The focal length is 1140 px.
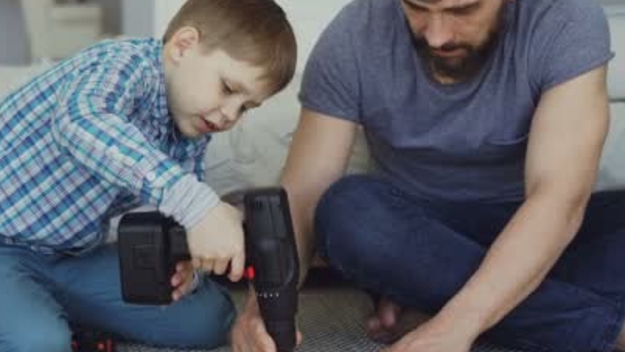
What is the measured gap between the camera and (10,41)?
23.0 feet

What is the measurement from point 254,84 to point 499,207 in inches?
17.3

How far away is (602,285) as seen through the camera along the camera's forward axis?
160cm

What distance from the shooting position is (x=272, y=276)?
1293 millimetres

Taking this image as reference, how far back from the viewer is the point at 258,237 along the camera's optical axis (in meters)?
1.28

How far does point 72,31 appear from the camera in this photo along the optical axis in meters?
5.98

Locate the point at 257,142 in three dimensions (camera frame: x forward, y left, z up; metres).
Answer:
(1.97, 0.10, 0.06)

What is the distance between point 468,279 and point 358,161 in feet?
1.62

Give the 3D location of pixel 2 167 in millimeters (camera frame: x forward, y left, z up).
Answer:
(1551, 418, 12)

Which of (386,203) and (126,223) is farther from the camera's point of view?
(386,203)

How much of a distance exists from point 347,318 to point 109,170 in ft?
2.23

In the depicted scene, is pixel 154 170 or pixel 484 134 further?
pixel 484 134

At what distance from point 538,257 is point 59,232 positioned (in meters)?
0.65

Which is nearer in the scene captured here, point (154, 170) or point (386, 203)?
point (154, 170)

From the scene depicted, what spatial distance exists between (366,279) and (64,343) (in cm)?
41

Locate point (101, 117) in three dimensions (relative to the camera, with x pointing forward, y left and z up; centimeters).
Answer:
(132, 24, 7)

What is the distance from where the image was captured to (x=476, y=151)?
1.58 metres

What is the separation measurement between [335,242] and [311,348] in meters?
0.20

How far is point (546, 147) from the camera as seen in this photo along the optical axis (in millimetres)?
1461

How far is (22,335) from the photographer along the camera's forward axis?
1.46 m

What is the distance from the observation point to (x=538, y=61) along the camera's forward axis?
1.51 m
